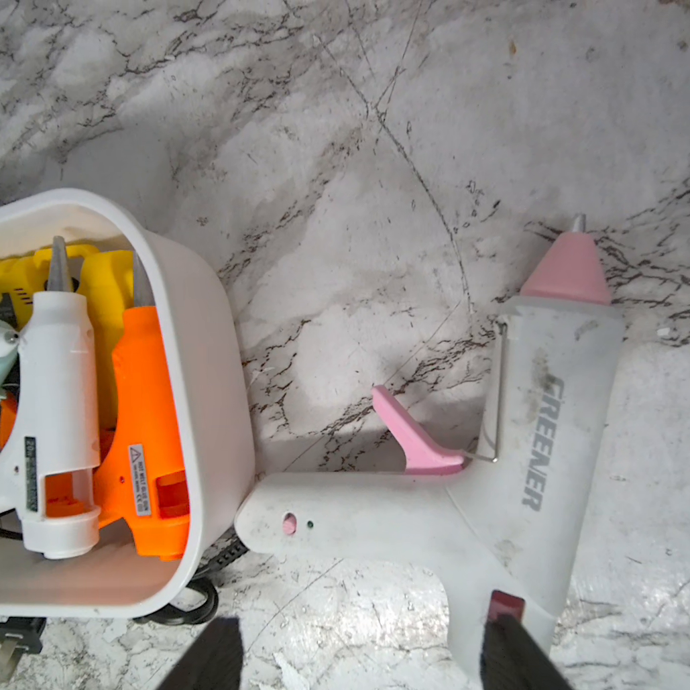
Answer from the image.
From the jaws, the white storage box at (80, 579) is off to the left as seen in the photo.
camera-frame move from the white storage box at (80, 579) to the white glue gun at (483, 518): 17.5 centimetres to the right, 3.9 centimetres up and 4.6 centimetres back
